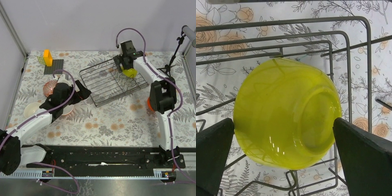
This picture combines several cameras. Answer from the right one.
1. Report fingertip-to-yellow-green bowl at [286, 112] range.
1.7cm.
